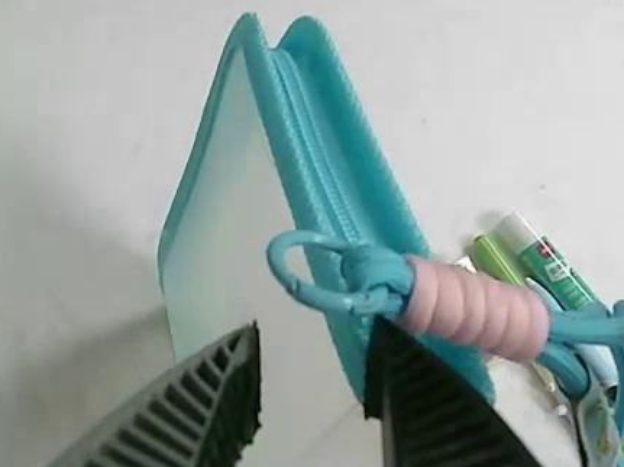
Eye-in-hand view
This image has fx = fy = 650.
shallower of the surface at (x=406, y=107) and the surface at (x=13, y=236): The surface at (x=13, y=236)
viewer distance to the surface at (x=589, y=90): 426mm
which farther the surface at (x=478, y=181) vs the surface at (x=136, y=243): The surface at (x=478, y=181)
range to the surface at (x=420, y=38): 417mm
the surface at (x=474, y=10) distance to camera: 435mm
